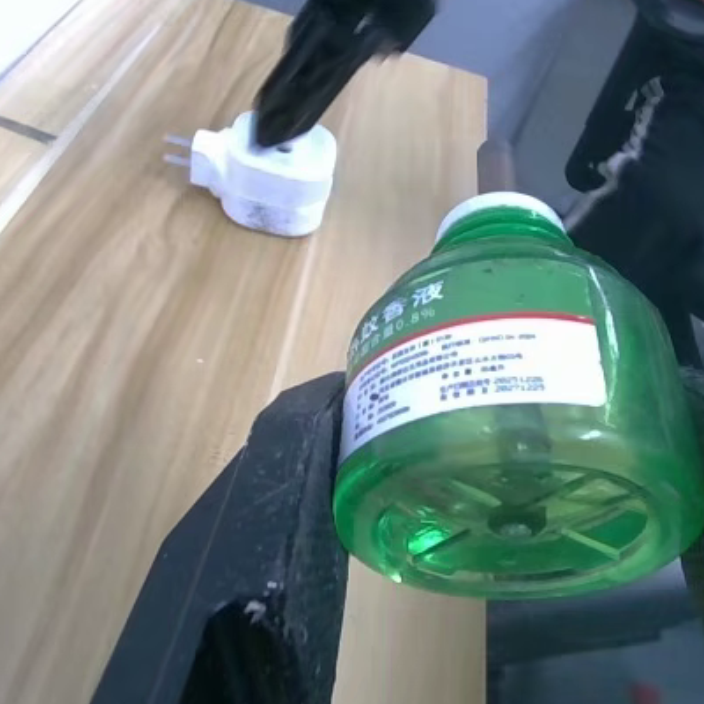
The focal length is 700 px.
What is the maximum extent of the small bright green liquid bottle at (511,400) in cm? Roughly 5.5 cm at its longest.
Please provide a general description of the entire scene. A black gripper holds a transparent green bottle with a white cap and a printed label above a light wood-grain surface. Behind it, a white plug-in device with two metal prongs lies on the surface, with a dark gripper or tool positioned over it. The area beyond the edge of the surface is grey and dark.
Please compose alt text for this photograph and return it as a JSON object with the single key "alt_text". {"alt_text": "A black gripper holding a translucent green bottle with a printed label, near a white plug-in device on a wood-grain table."}
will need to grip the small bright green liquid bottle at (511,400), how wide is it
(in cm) About 3.8 cm.
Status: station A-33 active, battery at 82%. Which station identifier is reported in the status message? Station A-33
